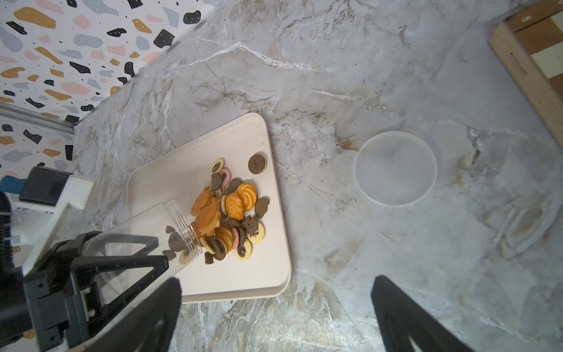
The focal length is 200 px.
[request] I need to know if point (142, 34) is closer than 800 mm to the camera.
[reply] Yes
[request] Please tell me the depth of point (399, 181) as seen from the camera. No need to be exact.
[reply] Roughly 235 mm.
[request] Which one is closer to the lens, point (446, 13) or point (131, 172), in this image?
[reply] Point (446, 13) is nearer.
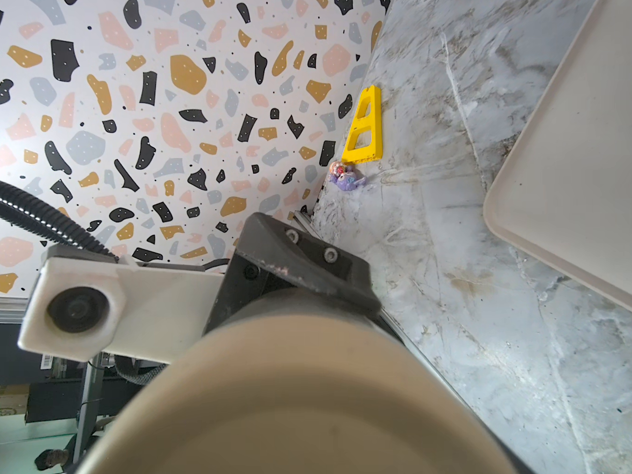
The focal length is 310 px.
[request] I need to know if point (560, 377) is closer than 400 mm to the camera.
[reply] Yes
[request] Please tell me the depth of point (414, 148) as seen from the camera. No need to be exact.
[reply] Roughly 468 mm.
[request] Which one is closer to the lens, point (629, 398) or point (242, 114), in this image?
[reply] Point (629, 398) is nearer.
